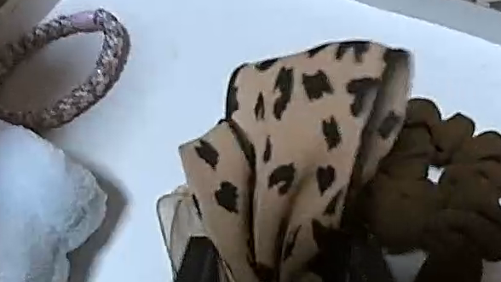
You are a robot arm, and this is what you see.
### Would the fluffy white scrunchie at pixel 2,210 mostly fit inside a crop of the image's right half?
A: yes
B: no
B

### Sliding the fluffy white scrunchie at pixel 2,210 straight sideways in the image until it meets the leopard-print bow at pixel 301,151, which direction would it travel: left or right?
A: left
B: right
B

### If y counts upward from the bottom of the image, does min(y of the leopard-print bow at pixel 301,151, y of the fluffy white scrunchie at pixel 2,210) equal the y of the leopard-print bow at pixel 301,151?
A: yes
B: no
B

